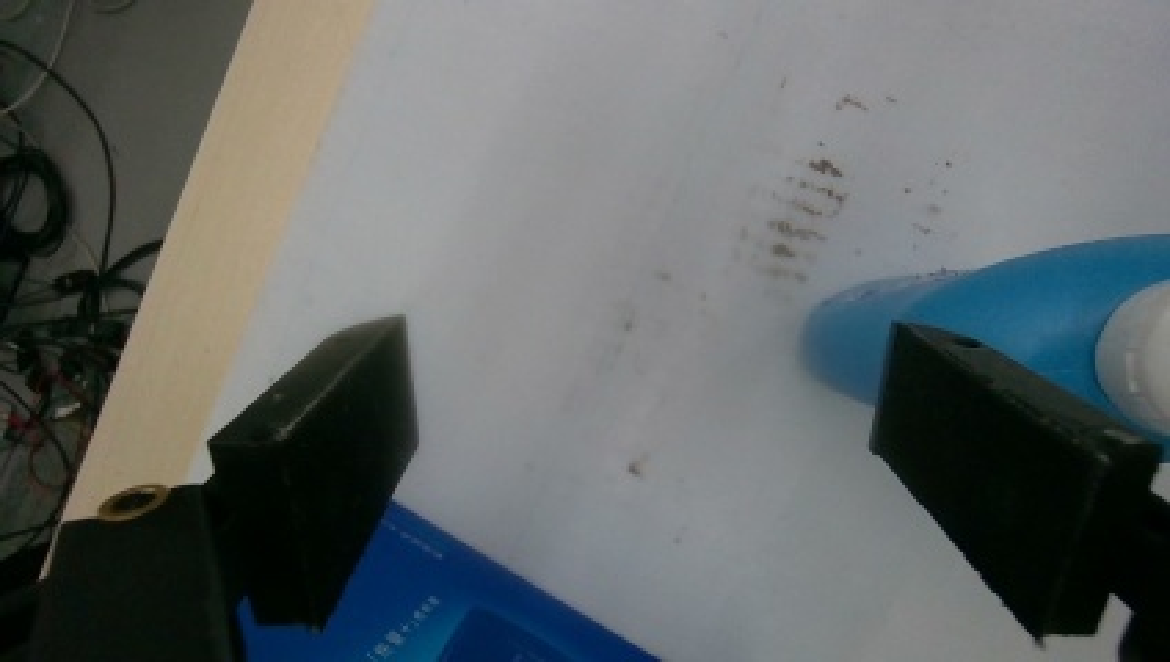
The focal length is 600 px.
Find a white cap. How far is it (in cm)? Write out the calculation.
Position in the image: (1135, 337)
Edge pixels: (1132, 296), (1132, 417)
Span in the image = 417 − 296 = 121 px
Physical span ≈ 2.5 cm
Distance = focal length × physical span / span in the image = 600 × 2.5 / 121 = 12.4 cm
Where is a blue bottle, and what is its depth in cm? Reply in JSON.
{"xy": [1033, 304], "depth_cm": 13.4}
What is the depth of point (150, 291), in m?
0.391
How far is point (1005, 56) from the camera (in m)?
0.278
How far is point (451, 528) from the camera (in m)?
0.337
